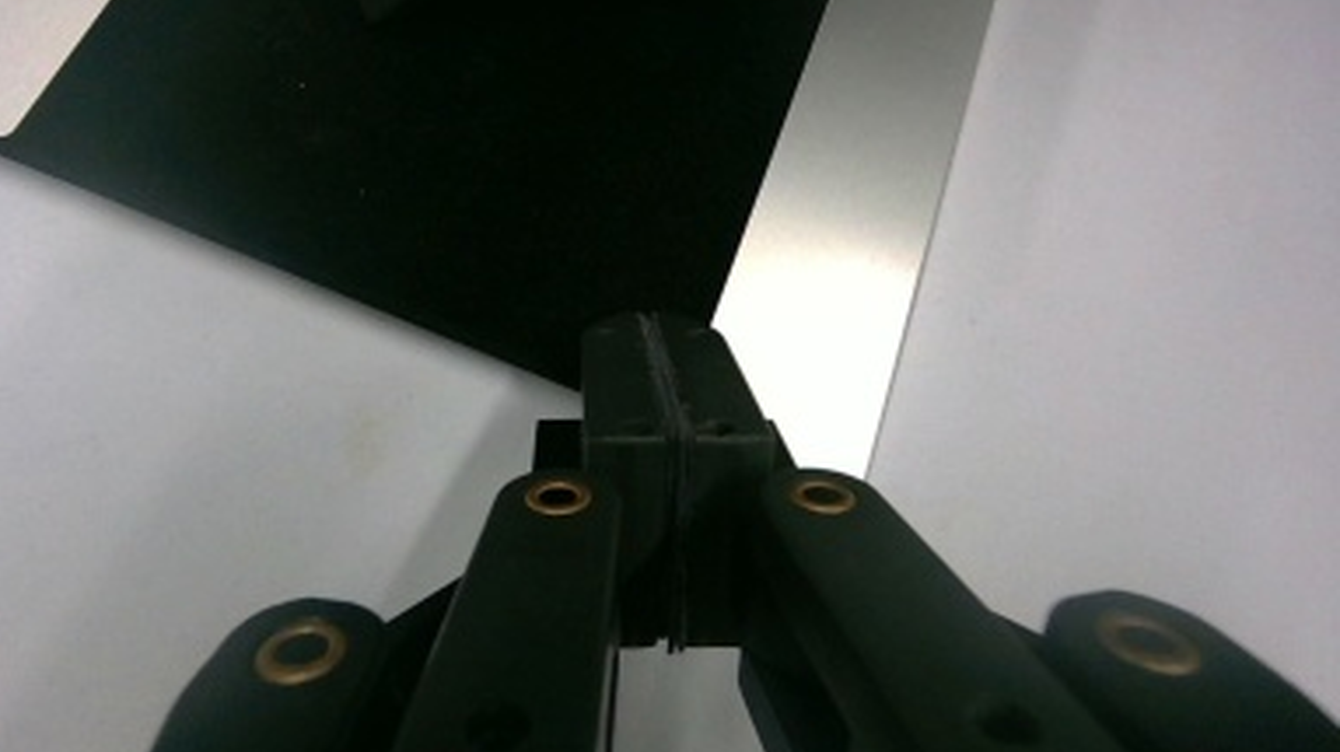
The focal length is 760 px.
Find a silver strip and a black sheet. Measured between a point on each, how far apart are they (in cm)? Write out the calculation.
Silver strip: pixel (816, 299), depth ≈ 12.4 cm
Black sheet: pixel (481, 159), depth ≈ 12.1 cm
Offset across the image ≈ 5.9 cm
Depth offset = 12.4 - 12.1 = 0.3 cm
Total distance = √(offset across the image² + depth offset²) = √(5.9² + 0.3²) = 5.9 cm
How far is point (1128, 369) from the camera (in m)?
0.128
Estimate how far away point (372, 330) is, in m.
0.112
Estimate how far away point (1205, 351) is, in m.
0.132
